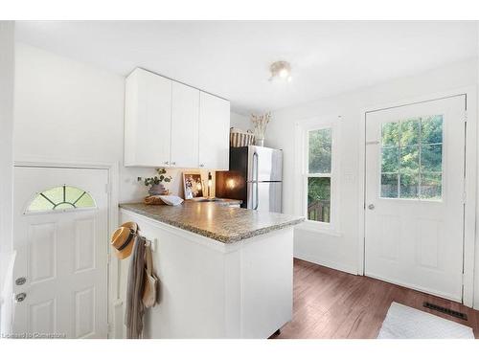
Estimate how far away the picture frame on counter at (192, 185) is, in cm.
293.1
